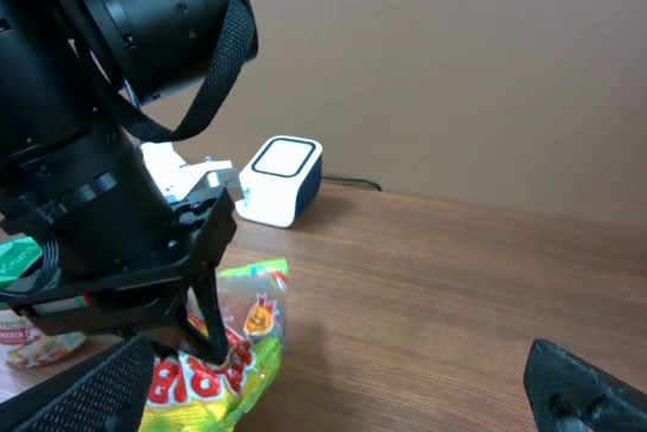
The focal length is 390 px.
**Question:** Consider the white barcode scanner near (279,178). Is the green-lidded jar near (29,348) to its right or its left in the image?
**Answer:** left

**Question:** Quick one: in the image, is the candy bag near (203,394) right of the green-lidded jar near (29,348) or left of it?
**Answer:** right

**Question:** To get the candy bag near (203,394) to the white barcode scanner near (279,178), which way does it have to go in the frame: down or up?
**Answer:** up

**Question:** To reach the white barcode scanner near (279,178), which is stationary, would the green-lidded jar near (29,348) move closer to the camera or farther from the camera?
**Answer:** farther

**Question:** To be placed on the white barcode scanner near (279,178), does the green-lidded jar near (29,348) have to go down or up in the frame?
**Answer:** up

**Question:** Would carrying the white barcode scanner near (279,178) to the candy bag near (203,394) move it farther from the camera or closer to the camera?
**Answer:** closer

